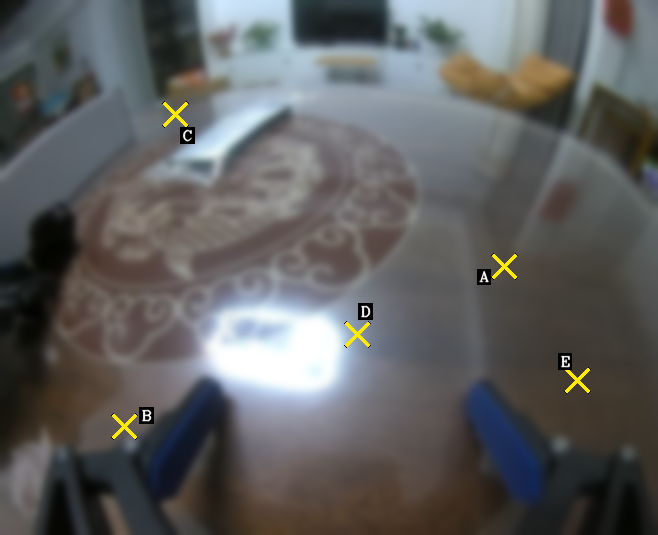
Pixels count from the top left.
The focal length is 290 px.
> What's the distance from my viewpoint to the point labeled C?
459 mm
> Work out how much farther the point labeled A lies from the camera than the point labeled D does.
28 mm
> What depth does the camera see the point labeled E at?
109 mm
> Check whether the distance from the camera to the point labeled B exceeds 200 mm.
No
